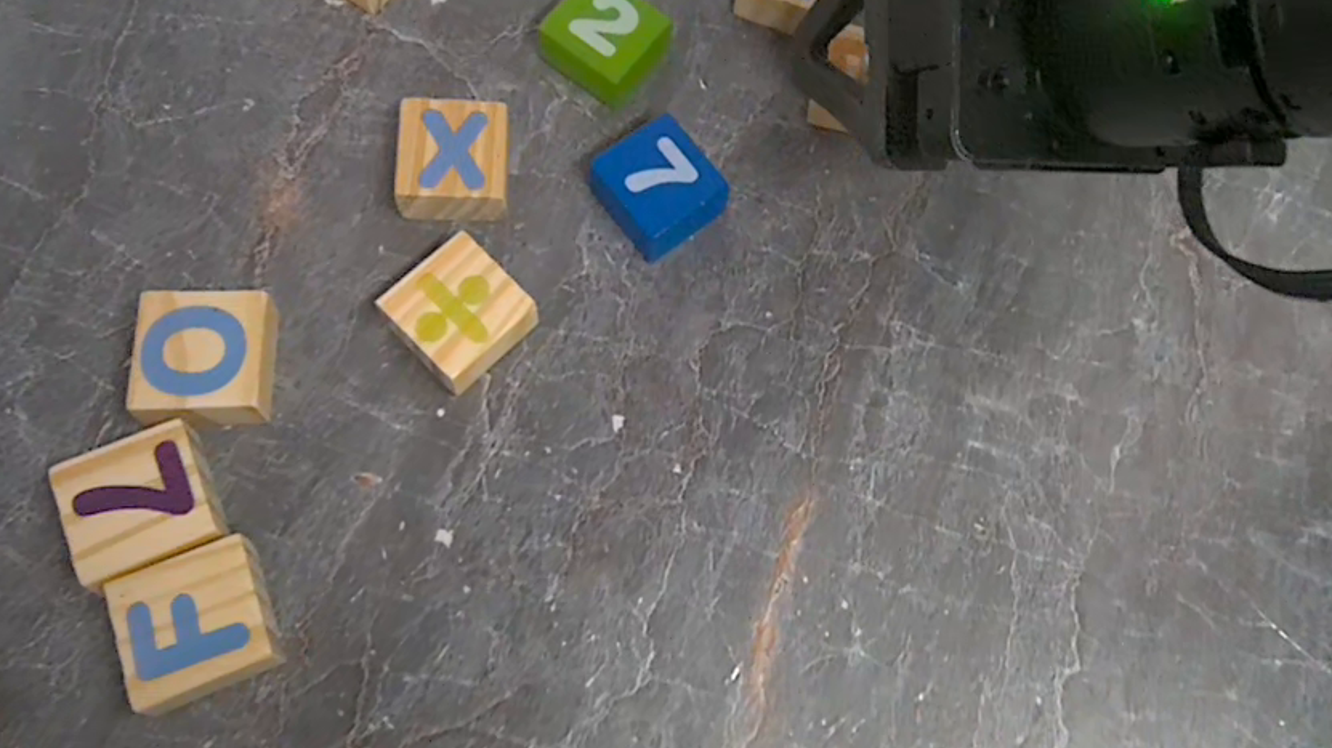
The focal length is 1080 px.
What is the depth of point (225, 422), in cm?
27.7
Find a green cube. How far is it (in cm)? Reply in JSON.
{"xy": [597, 36], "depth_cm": 32.8}
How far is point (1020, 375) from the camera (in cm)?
33.3
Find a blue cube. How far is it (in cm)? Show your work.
Location: (661, 189)
Endpoints: (625, 137), (693, 234)
Apparent size = sqrt((693 - 625)^2 + (234 - 137)^2) = 118 px
Physical size: about 3.4 cm
Depth = focal length * physical size / apparent size = 1080 * 3.4 / 118 = 31.1 cm
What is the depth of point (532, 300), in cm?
31.1
